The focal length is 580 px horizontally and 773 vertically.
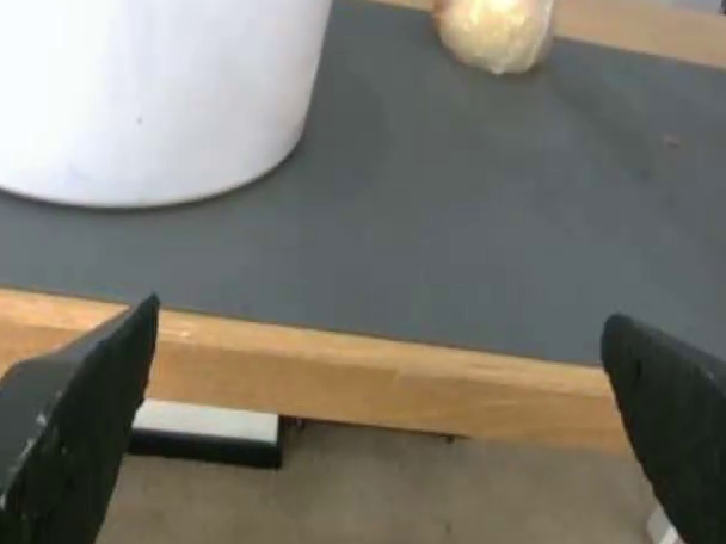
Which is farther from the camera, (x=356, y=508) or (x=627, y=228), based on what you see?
(x=356, y=508)

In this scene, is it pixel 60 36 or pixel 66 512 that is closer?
pixel 66 512

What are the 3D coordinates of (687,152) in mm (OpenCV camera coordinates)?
(221, -61, 411)

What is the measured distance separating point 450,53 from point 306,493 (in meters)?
0.852

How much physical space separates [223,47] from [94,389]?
0.505 ft

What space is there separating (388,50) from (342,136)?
14.0 cm

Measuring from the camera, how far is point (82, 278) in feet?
0.703

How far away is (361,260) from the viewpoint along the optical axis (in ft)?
0.835

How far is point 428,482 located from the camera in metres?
1.233

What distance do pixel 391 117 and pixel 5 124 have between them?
216 mm

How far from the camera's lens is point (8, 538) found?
7.1 centimetres

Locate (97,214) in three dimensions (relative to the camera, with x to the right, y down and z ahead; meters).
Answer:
(-0.113, -0.018, 0.242)

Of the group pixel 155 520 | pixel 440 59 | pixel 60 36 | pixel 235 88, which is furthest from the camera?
pixel 155 520

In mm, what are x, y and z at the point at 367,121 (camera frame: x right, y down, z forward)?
(2, -68, 357)

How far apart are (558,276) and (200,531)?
0.950m

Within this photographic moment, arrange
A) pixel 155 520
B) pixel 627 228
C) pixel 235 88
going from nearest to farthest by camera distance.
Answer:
pixel 235 88 < pixel 627 228 < pixel 155 520

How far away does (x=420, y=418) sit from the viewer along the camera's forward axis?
22.9 cm

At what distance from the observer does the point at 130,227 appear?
0.788 feet

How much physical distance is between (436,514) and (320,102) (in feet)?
3.101

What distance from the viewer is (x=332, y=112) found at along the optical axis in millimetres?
357

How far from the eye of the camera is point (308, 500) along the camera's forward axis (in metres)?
1.145

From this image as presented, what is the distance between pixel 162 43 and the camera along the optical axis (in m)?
0.213

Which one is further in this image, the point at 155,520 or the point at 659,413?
the point at 155,520
